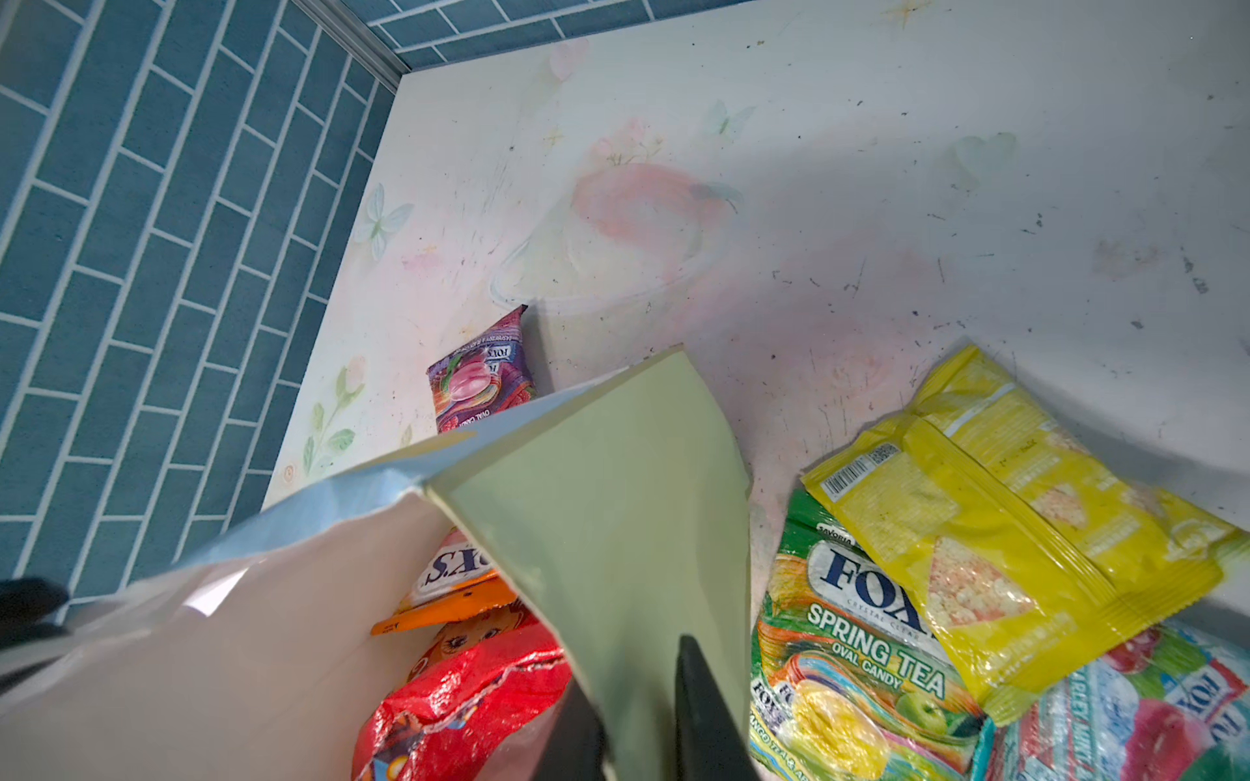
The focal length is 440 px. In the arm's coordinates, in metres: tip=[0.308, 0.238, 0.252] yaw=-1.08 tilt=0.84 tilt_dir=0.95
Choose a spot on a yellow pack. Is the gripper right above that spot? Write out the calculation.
Yellow pack: at (1001, 500)
Where the gripper would land: (782, 576)
Error right in the image ≈ 0.117 m
Error up in the image ≈ 0.041 m
Image right, in the arm's axes = (cos(yaw), sin(yaw)) = (cos(-1.08), sin(-1.08)) = (0.471, -0.882)
Image up, in the arm's axes = (-sin(yaw), cos(yaw)) = (0.882, 0.471)
Move = error right × image right + error up × image up = 0.117 × (0.471, -0.882) + 0.041 × (0.882, 0.471) = (0.091, -0.084) m
New position = tip + move = (0.308, 0.238) + (0.091, -0.084) = (0.399, 0.154) m
Distance to move = √(0.091² + (-0.084)²) = 0.124 m
Lined up (within 0.02 m)? 0.124 ≥ 0.02, so no
